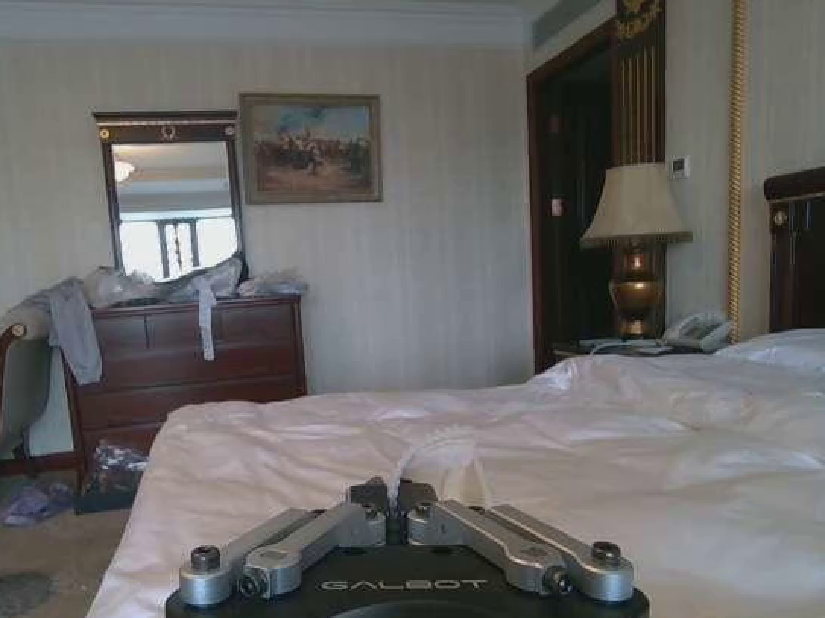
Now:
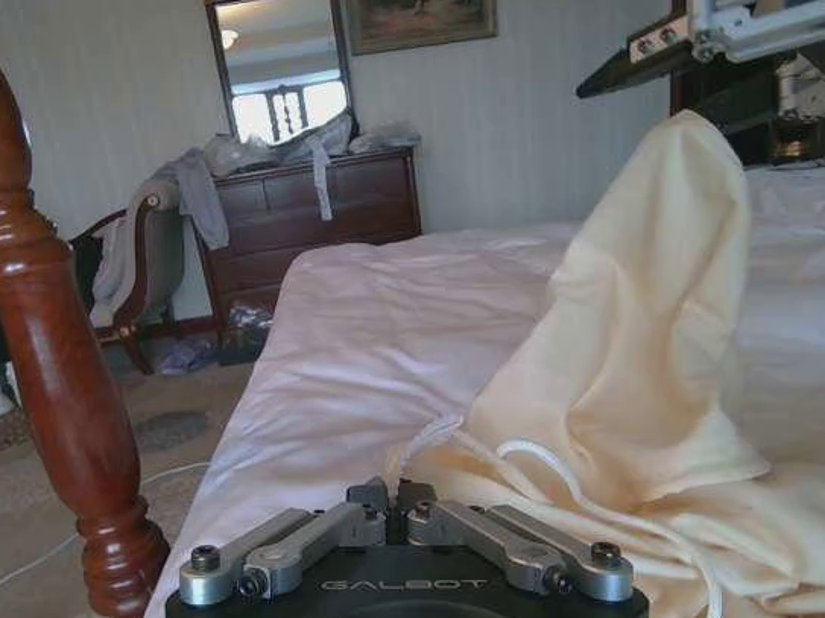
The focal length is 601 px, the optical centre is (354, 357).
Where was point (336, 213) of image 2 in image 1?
[219, 353]
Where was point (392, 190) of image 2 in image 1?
[278, 335]
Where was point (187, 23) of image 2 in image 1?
[81, 157]
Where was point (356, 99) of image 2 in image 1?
[247, 244]
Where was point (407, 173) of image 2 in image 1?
[294, 319]
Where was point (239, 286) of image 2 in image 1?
[107, 423]
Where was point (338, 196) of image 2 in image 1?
[222, 337]
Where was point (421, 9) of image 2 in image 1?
[313, 171]
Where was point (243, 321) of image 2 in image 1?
[109, 462]
